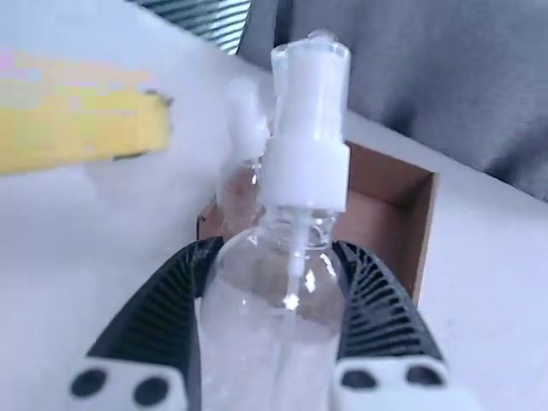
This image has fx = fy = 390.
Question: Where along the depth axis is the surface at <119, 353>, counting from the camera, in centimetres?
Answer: Approx. 8.1 centimeters

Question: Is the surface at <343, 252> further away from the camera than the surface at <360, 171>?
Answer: No

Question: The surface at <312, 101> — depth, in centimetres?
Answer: Approx. 11.2 centimeters

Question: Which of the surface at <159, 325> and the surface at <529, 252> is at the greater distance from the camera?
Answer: The surface at <529, 252>

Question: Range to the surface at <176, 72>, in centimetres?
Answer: Approx. 59.7 centimeters

